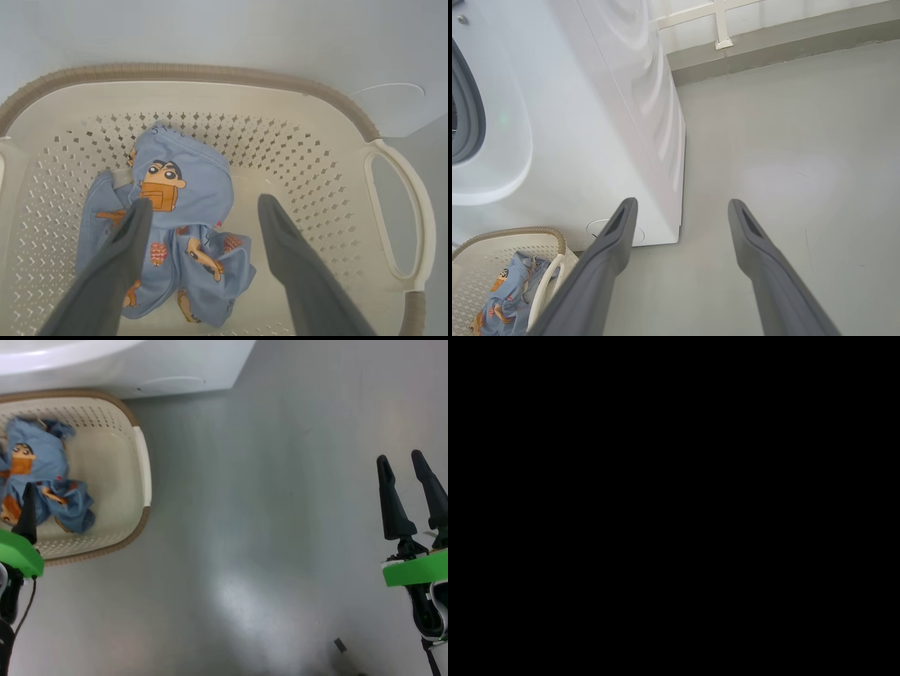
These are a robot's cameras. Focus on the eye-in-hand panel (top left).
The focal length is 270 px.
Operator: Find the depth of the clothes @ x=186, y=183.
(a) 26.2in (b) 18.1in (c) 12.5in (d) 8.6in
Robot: d
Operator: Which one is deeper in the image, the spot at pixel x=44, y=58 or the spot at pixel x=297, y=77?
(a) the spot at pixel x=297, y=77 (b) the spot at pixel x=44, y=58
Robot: a
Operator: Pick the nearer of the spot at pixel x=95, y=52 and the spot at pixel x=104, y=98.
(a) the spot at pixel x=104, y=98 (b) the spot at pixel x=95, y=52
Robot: b
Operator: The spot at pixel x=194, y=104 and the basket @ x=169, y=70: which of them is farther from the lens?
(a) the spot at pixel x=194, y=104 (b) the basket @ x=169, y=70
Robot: a
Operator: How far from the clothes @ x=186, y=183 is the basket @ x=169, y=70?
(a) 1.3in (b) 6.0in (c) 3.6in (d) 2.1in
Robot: c
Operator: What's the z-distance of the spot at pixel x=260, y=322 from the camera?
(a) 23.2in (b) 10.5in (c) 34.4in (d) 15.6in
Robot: b
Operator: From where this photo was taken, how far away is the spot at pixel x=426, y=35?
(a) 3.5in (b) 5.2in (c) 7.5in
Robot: c
